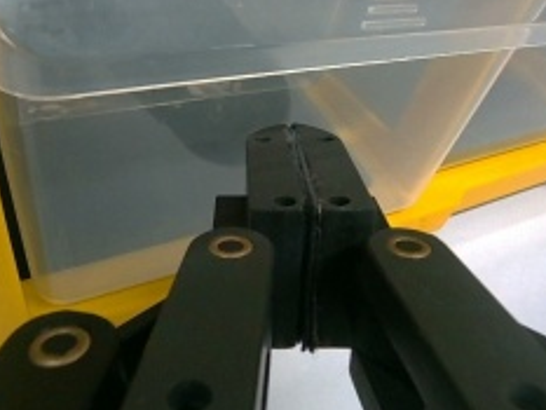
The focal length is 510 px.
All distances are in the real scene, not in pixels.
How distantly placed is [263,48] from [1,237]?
0.191ft

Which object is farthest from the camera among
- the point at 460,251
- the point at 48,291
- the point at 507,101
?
the point at 460,251

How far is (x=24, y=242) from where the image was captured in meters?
0.108

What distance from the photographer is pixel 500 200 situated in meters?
0.224

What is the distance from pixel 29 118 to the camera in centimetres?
8.6

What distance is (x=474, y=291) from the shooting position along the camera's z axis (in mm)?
70

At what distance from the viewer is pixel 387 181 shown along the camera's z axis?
0.514 feet

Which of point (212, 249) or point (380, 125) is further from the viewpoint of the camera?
point (380, 125)

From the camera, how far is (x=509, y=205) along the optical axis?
22.4cm

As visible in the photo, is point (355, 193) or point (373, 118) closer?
point (355, 193)

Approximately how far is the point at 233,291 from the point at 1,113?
50mm

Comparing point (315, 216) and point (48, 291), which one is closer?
point (315, 216)

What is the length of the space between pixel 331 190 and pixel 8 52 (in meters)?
0.055

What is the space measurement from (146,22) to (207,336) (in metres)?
0.046

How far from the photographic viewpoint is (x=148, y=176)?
0.105m

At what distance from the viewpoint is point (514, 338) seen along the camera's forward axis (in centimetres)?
6.1

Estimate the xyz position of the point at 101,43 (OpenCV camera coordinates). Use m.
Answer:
(-0.025, -0.023, 0.072)

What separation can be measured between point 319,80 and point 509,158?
12.6 centimetres

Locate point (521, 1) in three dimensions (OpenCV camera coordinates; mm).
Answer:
(53, -44, 110)

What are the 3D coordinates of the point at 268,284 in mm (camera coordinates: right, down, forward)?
(-1, 11, 70)

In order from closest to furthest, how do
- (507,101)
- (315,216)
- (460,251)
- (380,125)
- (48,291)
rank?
1. (315,216)
2. (48,291)
3. (380,125)
4. (507,101)
5. (460,251)

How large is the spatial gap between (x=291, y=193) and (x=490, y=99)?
0.108 m

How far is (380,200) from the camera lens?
16.3 cm
